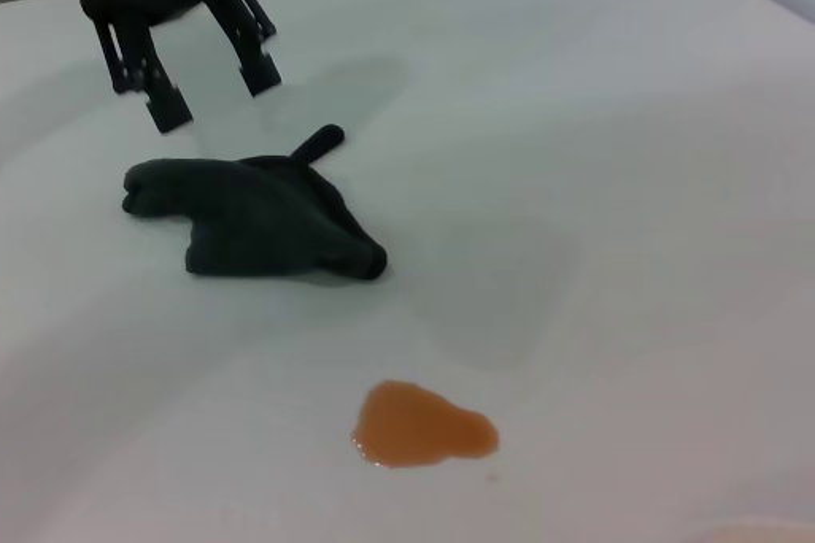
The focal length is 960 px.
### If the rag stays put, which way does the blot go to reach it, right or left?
left

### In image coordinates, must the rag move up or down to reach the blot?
down

